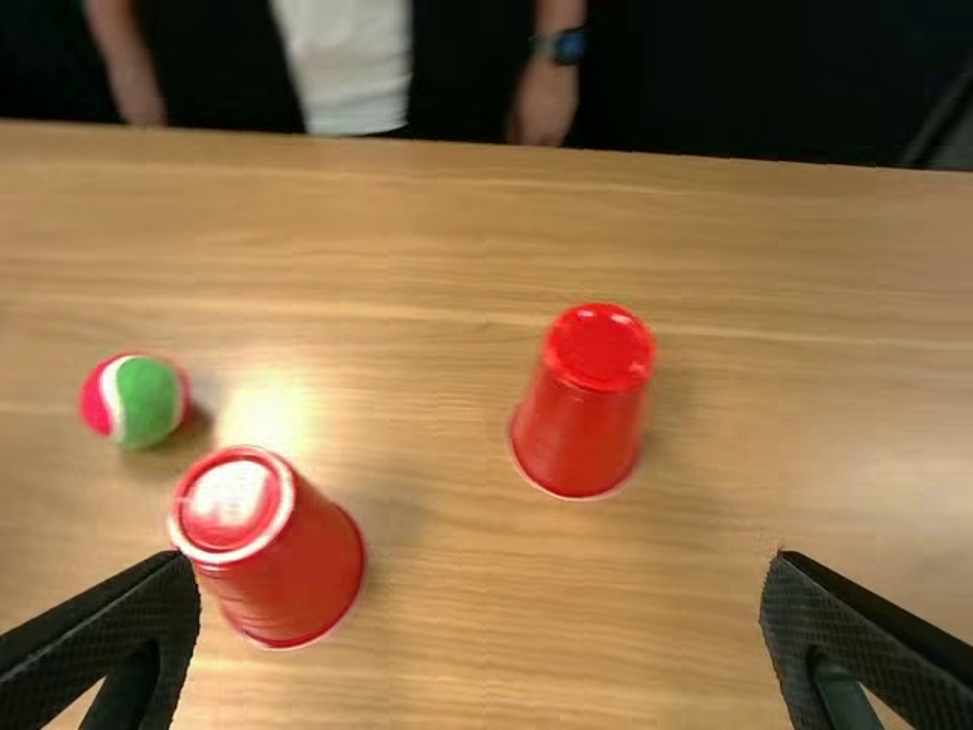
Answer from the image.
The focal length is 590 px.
Q1. Estimate the red cup located at (275, 548)'s real width, not how big it looks in the image. Measure in centimeters. Leave out the unit.
A1. 6.9

